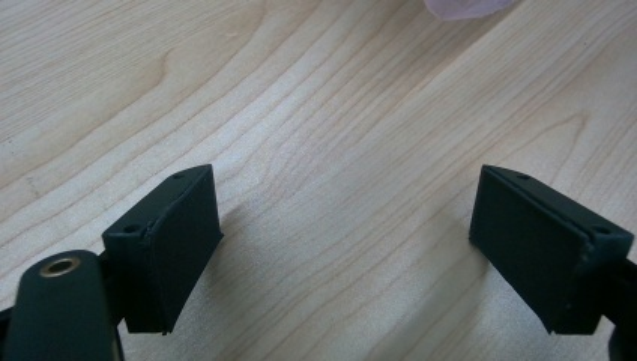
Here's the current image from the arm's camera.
Prompt: distance from camera to the surface at (242, 259)? Use a full sentence.
Response: The surface at (242, 259) sits 0.104 meters from the camera.

Prompt: The surface at (568, 346) — depth? Use a full sentence.
Response: Relative to the camera, the surface at (568, 346) sits at a depth of 0.082 meters.

Prompt: Find the real distance, not the image one, between the surface at (594, 268) and the surface at (42, 265). Use a full sentence.
Response: Measured point to point, the surface at (594, 268) and the surface at (42, 265) are 0.105 meters apart.

Prompt: Of the two, the surface at (42, 265) and the surface at (193, 63), which is closest to the camera? Use a full sentence.
Response: Measured from the camera, the closer of the surface at (42, 265) and the surface at (193, 63) is the surface at (42, 265).

Prompt: Say the depth of the surface at (510, 263). Use a full sentence.
Response: Looking through the camera, the surface at (510, 263) is about 0.081 meters away.

Prompt: distance the surface at (510, 263) and the surface at (242, 259)
Use a full sentence.
Response: The vector from the surface at (510, 263) to the surface at (242, 259) has a length of 0.076 meters.

Prompt: Any idea how far the surface at (54, 200) is from the surface at (568, 346)? Use a full sentence.
Response: The vector from the surface at (54, 200) to the surface at (568, 346) has a length of 0.160 meters.

